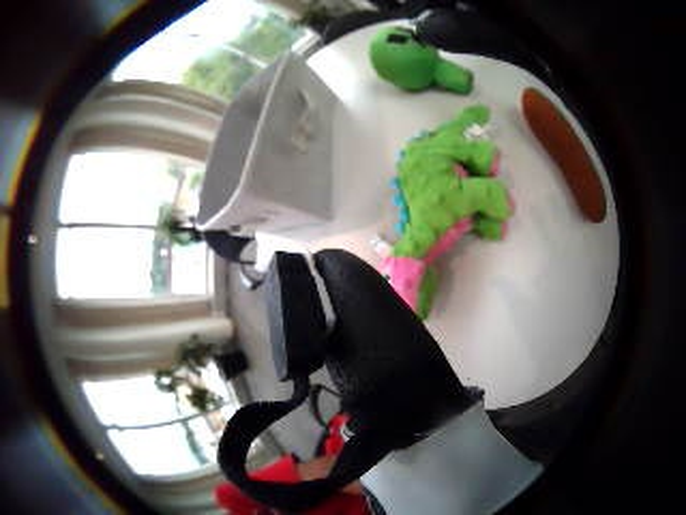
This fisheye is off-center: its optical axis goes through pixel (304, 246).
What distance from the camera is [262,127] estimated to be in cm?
17.0

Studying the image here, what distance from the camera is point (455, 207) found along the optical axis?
0.12 metres

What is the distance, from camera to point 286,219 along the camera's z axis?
0.27 metres
